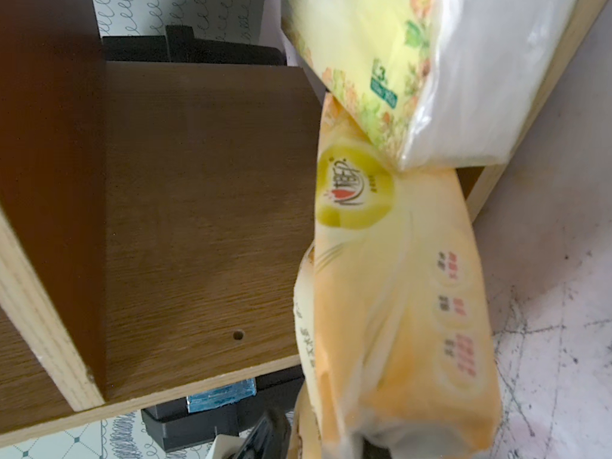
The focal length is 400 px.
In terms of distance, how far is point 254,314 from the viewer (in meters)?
0.210

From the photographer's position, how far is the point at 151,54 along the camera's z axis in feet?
1.256

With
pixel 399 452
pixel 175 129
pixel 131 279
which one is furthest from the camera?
pixel 175 129

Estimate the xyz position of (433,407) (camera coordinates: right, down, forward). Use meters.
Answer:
(0.029, 0.037, 0.086)

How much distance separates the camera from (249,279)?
8.80 inches

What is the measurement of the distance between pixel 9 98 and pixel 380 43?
0.323 feet

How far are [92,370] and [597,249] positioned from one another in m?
0.185

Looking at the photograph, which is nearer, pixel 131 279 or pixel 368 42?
pixel 368 42

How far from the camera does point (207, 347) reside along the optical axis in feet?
0.646

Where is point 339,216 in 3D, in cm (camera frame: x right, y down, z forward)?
(1.0, -0.3, 11.1)

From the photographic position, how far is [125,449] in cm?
58.8

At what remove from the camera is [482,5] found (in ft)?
0.298

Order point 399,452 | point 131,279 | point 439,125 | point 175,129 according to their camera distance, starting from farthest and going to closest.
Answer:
1. point 175,129
2. point 131,279
3. point 439,125
4. point 399,452

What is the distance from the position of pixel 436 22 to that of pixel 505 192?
0.300 ft

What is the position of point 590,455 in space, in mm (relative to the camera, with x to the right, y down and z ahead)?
(104, 77, 134)

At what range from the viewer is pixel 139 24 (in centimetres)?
52.8

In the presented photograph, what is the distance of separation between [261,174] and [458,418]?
21.3 centimetres

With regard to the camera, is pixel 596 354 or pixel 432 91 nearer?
pixel 432 91

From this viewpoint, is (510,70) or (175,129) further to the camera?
(175,129)

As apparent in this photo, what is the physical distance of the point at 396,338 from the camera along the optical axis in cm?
9.4

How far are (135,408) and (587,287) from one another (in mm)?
188

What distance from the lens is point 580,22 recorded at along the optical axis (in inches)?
4.24

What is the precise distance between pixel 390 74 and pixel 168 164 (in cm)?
19.2
